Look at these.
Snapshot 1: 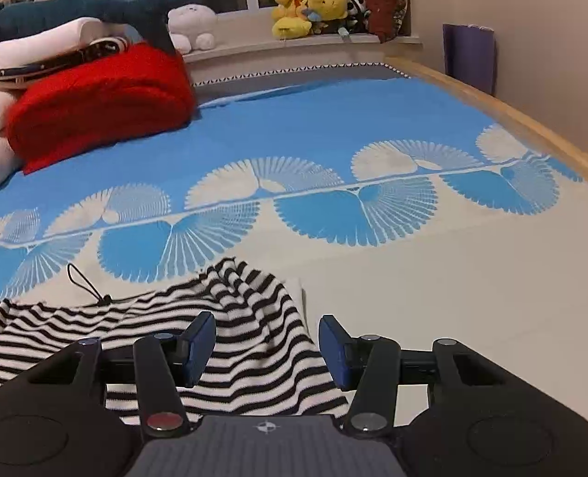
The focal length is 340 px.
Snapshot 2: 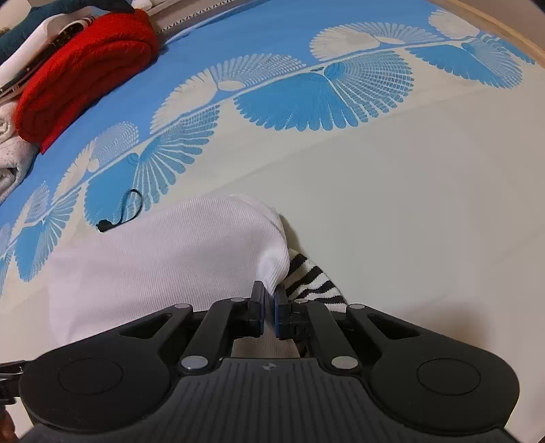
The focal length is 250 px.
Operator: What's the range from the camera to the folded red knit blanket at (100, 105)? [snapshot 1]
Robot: ~78.3 cm
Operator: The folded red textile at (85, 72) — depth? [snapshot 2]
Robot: ~50.9 cm
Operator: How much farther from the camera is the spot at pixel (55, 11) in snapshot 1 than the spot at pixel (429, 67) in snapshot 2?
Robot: 47.6 cm
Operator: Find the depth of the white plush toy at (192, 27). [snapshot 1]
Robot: ~119.4 cm
